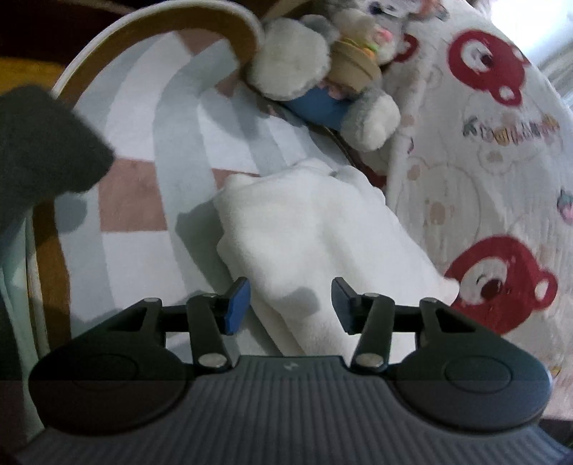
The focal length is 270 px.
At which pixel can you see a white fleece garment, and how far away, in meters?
(315, 229), 0.177 meters

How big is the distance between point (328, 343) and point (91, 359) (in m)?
0.138

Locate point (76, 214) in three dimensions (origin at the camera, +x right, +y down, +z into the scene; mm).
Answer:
(-133, -4, 130)

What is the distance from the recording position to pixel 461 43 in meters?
0.418

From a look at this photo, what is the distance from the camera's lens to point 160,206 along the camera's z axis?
183mm

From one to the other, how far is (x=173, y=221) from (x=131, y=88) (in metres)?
0.119

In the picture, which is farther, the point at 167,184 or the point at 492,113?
the point at 492,113

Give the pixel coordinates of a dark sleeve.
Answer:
[39,154]

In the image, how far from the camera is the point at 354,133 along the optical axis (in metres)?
0.430

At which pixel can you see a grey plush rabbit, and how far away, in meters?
(333, 61), 0.337 meters

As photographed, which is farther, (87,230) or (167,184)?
(167,184)

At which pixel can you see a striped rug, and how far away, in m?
[150, 118], 0.207 m

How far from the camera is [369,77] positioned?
1.212 ft

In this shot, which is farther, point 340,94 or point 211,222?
point 340,94

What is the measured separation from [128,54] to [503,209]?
58.8 cm

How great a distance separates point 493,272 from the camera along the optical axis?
15.51 inches

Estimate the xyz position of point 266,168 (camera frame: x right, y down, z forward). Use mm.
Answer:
(-26, -63, 314)

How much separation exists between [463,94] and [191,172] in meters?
0.540

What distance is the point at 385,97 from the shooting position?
400mm

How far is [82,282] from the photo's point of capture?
0.382 feet

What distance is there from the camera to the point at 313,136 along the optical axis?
484mm
